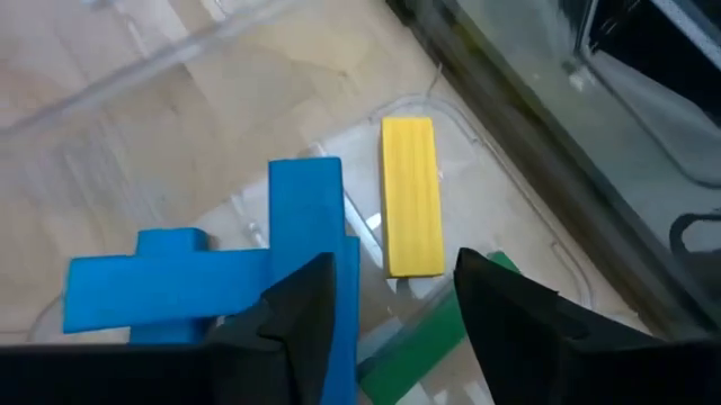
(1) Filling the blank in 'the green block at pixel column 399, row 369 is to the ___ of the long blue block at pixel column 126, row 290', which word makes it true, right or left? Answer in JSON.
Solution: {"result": "right"}
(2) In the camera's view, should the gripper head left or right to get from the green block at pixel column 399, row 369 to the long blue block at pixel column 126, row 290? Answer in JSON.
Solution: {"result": "left"}
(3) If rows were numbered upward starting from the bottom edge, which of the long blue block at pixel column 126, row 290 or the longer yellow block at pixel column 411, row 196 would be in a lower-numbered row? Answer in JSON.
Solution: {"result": "the long blue block"}
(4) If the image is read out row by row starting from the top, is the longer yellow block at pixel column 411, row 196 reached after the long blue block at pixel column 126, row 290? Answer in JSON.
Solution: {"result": "no"}
